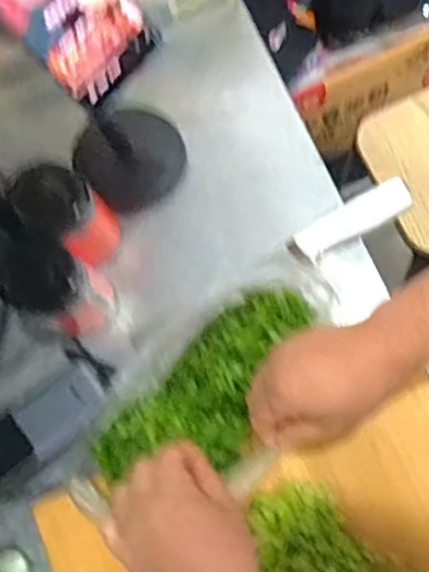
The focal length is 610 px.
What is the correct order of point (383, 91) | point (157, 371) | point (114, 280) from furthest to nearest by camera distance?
1. point (383, 91)
2. point (114, 280)
3. point (157, 371)

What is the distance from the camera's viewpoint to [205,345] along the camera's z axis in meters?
0.539

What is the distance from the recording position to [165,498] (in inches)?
14.99

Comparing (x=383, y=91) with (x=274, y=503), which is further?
(x=383, y=91)

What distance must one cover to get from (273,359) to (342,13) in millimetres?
721

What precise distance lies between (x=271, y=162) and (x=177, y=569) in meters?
0.419

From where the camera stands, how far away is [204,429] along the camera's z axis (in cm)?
50.5

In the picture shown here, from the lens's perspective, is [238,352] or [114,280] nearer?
[238,352]

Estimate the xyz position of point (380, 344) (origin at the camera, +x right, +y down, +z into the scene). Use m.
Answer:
(0.114, 0.041, 0.399)

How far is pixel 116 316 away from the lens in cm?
61.4

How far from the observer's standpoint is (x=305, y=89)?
99.4 centimetres

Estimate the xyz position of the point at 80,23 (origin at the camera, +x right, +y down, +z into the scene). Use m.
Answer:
(-0.078, -0.160, 0.417)

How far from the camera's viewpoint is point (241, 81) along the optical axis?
66.9 centimetres

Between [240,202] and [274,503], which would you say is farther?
[240,202]

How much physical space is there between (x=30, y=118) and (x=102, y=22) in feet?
0.983

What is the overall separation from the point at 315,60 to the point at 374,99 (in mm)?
132

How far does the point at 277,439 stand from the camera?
46.5 centimetres

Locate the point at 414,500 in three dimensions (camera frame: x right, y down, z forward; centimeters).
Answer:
(17.7, 18.9, 49.8)

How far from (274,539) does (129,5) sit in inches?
15.97

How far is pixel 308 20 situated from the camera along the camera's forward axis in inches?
40.61

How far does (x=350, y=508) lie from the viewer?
50.0cm

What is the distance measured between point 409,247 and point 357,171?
0.256 metres

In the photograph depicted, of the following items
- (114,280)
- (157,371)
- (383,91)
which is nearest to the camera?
(157,371)
